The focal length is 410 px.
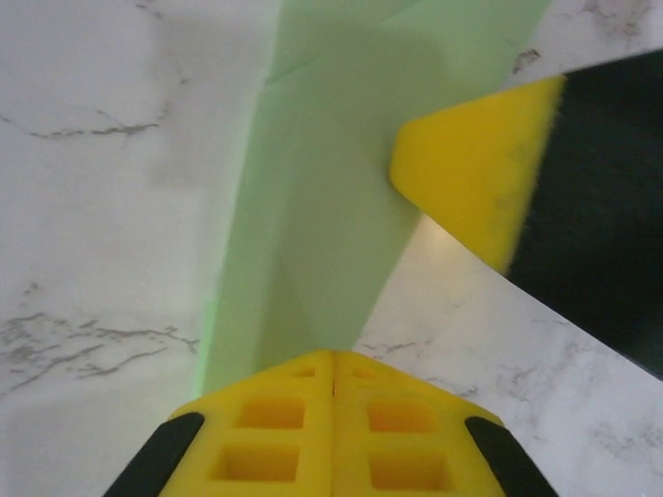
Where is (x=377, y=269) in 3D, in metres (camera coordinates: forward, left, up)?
(0.104, -0.012, -0.006)

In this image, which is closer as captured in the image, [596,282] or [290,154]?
[596,282]

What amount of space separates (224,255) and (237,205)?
0.035 ft

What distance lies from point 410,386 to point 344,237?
0.038m

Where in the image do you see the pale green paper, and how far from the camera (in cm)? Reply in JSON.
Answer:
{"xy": [311, 185], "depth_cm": 9.1}

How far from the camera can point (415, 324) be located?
0.114 metres

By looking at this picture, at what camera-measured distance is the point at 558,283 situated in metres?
0.069

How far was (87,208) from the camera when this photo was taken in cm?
6.9

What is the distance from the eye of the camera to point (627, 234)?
63 millimetres

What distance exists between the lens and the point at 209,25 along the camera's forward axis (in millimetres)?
76

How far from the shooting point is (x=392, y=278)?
107mm

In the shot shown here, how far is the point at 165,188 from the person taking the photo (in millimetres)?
76

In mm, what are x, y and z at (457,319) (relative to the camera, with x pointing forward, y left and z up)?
(123, -39, -22)

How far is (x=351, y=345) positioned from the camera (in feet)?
0.336

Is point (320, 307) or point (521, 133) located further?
point (320, 307)

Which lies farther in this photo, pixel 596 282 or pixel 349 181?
pixel 349 181

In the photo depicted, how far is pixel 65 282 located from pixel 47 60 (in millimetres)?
36

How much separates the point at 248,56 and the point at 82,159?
37 millimetres
